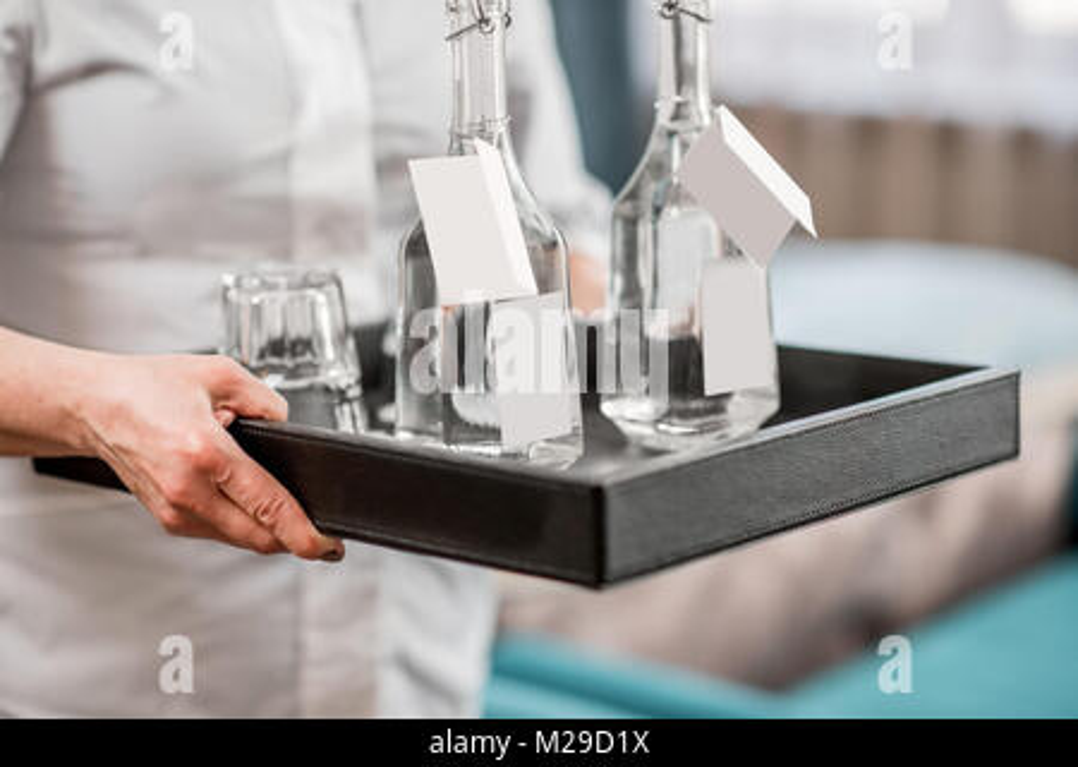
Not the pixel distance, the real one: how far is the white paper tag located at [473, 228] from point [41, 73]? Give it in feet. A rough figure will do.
1 ft
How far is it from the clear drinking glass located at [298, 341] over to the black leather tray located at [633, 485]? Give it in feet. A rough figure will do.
1 ft
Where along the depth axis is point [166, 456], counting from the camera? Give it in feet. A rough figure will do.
5 ft
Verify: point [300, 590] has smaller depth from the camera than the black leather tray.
no
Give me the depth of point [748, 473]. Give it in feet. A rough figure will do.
4 ft
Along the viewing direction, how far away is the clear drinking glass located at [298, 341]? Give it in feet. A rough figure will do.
5 ft
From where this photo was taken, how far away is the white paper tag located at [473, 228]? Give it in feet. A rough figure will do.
4 ft
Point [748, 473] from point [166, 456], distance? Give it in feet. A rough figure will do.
1 ft
